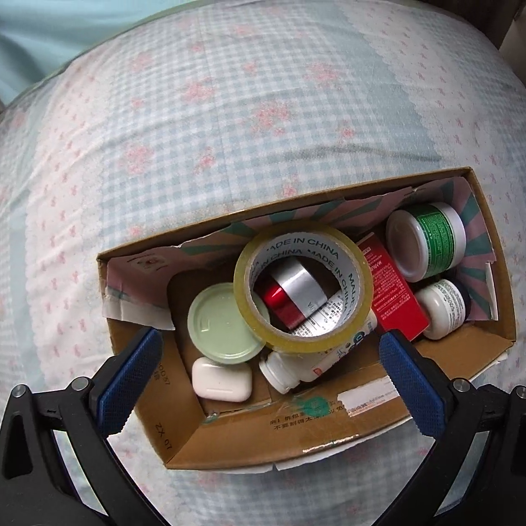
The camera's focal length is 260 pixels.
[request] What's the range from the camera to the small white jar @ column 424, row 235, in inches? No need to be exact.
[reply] about 7 inches
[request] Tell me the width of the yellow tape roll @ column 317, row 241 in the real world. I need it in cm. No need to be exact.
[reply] about 10 centimeters
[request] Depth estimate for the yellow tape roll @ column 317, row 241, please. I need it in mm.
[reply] about 194 millimeters
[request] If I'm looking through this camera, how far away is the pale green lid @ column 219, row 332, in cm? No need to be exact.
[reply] about 20 centimeters
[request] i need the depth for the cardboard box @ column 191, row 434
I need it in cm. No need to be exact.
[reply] about 18 centimeters
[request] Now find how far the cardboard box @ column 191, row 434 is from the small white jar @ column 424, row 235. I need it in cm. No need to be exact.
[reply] about 27 centimeters
